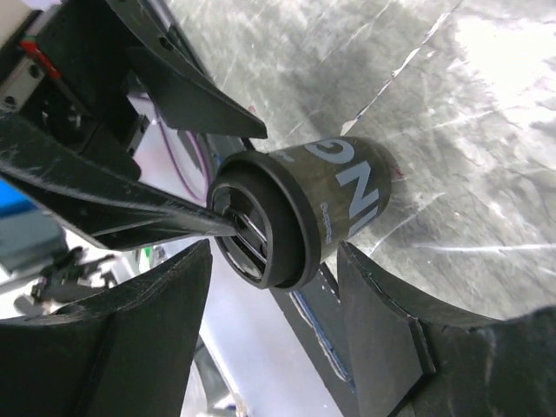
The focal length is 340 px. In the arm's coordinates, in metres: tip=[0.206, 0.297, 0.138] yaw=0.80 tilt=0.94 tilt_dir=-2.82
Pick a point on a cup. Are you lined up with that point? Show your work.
Cup: pixel (296, 200)
Where the gripper would land if lowered vertically: (428, 176)
Offset right in the picture ~ -0.015 m
Offset up in the picture ~ 0.009 m, after correcting for the viewing angle (in raw pixels, the point is below the landing spot)
Picture right, in the arm's axes = (cos(yaw), sin(yaw)) = (cos(0.80), sin(0.80)) = (0.697, 0.717)
Picture up, in the arm's axes = (-sin(yaw), cos(yaw)) = (-0.717, 0.697)
Move = offset right * picture right + offset up * picture up = -0.015 * (0.697, 0.717) + 0.009 * (-0.717, 0.697) = (-0.017, -0.004) m
Goal = tip + move = (0.206, 0.297) + (-0.017, -0.004) = (0.189, 0.293) m
Distance to move = sqrt((-0.017)**2 + (-0.004)**2) = 0.017 m
Lined up (within 0.02 m)? 0.017 < 0.02, so yes
